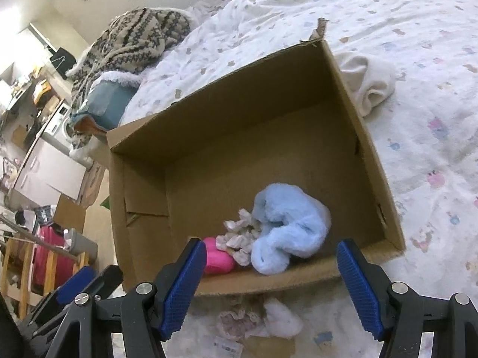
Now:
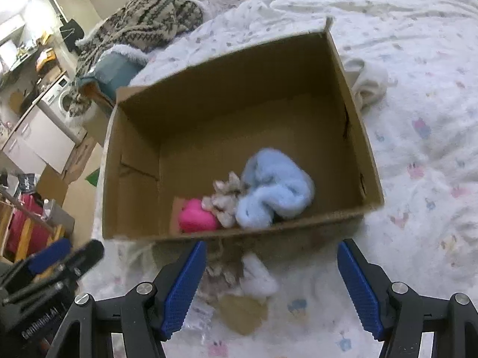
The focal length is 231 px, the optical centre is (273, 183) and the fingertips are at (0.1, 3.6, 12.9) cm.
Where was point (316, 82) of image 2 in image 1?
[318, 91]
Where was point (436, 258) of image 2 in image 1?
[461, 281]
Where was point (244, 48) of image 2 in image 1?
[233, 72]
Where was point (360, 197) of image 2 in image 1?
[381, 226]
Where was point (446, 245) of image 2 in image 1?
[471, 265]
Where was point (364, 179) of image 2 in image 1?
[382, 209]
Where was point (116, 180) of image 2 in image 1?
[124, 229]
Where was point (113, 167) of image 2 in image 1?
[119, 216]
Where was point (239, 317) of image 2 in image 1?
[268, 354]
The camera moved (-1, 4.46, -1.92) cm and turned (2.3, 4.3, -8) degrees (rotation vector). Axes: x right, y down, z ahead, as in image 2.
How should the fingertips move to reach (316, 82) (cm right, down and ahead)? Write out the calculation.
Same point in image 1: (318, 91)
Lens distortion: too large to triangulate
Depth by eye ≈ 27.2 cm
Right of the camera ≈ 5.5 cm
Down from the camera ≈ -13.0 cm
Offset = (right, down, depth) − fingertips = (5.5, -13.0, 27.2) − (0.1, 3.6, 12.9) = (5.4, -16.6, 14.3) cm
Is that point where the fingertips would close? no
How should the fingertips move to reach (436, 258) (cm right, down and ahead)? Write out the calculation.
Same point in image 1: (461, 281)
Lens distortion: too large to triangulate
Depth by eye ≈ 16.9 cm
Right of the camera ≈ 15.4 cm
Down from the camera ≈ 7.1 cm
Offset = (right, down, depth) − fingertips = (15.4, 7.1, 16.9) − (0.1, 3.6, 12.9) = (15.3, 3.5, 4.0) cm
Is that point where the fingertips would close? no
